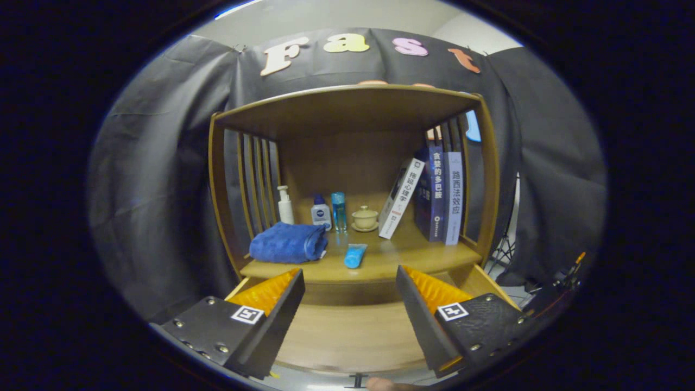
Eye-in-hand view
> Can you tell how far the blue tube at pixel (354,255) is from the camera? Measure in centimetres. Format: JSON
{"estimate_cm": 33.4}
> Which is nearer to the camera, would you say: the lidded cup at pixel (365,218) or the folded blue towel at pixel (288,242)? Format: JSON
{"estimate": "folded blue towel"}
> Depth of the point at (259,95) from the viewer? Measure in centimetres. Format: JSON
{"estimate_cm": 60.3}
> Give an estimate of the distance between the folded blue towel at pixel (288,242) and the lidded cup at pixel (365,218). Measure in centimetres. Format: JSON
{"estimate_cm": 24.2}
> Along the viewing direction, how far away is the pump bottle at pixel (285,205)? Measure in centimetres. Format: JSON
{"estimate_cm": 52.5}
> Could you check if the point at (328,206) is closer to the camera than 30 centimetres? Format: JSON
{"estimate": false}
